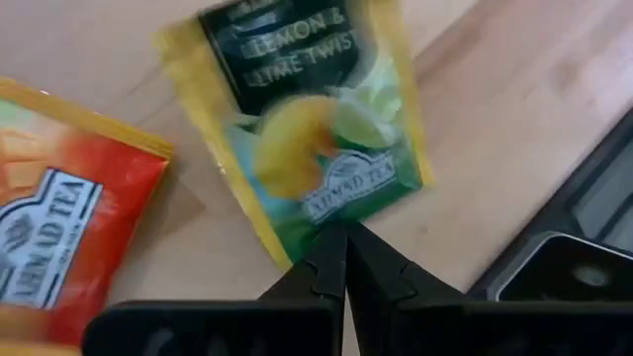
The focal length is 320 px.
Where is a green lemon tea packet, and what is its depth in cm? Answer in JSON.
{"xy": [289, 68], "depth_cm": 8.6}
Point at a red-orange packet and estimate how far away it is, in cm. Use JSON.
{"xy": [84, 164], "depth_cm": 7.7}
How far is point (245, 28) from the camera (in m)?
0.080
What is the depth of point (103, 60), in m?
0.078
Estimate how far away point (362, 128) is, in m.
0.098
